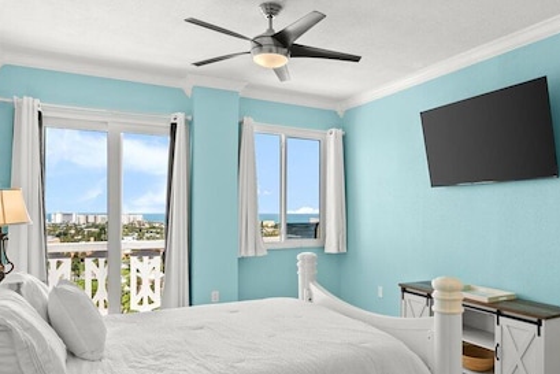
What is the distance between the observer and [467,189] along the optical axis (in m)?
3.98

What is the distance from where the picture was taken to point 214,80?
4.86 meters

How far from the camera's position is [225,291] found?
4797 millimetres

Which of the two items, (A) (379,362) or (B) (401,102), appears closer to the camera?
(A) (379,362)

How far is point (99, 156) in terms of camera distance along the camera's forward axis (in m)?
4.73

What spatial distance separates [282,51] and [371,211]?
8.90 feet

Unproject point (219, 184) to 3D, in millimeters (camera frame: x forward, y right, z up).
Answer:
(4871, -613, 21)

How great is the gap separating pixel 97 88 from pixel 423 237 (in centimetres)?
345

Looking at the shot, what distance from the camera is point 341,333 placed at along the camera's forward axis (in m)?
2.38

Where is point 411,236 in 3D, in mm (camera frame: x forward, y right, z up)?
(4593, 1340, -503)

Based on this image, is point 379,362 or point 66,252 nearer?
point 379,362

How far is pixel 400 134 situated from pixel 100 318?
3521 mm

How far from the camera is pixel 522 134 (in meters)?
3.32

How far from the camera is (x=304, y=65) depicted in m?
4.41

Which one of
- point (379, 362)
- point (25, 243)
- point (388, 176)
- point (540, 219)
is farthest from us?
point (388, 176)

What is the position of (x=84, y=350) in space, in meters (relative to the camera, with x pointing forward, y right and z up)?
(2.11, -0.87, -0.73)

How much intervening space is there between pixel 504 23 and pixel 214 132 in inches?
112

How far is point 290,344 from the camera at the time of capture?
2.22 m

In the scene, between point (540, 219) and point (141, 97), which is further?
point (141, 97)

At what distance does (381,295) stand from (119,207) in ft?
9.47

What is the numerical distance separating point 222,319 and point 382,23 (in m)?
2.35

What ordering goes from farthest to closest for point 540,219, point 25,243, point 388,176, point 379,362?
1. point 388,176
2. point 25,243
3. point 540,219
4. point 379,362

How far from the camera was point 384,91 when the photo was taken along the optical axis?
5.02 metres
